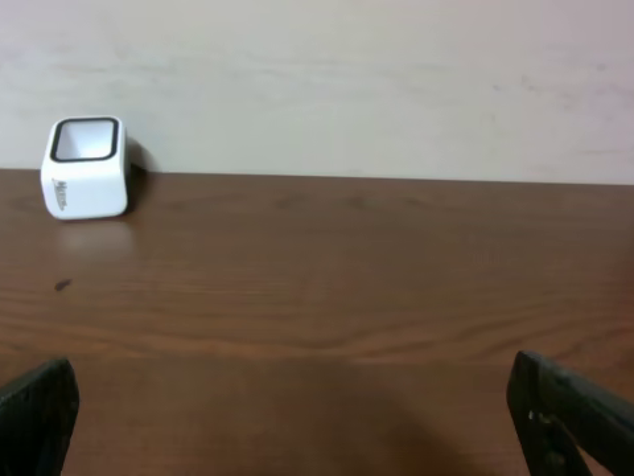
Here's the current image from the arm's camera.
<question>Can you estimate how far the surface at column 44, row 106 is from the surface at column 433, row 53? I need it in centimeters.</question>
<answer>approx. 51.4 cm</answer>
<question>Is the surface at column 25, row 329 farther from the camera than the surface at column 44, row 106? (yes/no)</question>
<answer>no</answer>
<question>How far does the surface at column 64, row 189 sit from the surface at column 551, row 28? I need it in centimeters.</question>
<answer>approx. 60.4 cm</answer>
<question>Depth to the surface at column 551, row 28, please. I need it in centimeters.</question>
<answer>approx. 53.6 cm</answer>
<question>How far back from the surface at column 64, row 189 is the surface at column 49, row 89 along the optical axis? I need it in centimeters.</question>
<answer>approx. 8.1 cm</answer>
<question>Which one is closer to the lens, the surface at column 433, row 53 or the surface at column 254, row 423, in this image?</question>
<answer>the surface at column 254, row 423</answer>
